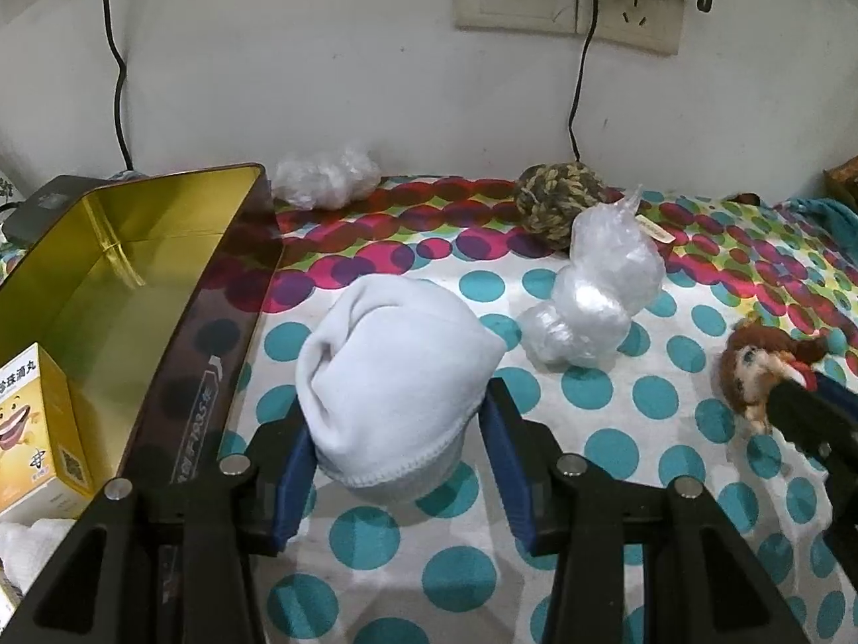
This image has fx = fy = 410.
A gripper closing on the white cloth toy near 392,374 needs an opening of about 5 centimeters.
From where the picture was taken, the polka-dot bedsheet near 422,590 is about 11 centimeters away.
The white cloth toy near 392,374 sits 10 centimeters from the camera.
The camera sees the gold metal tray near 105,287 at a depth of 22 centimeters.
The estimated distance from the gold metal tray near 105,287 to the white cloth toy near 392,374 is 24 centimeters.
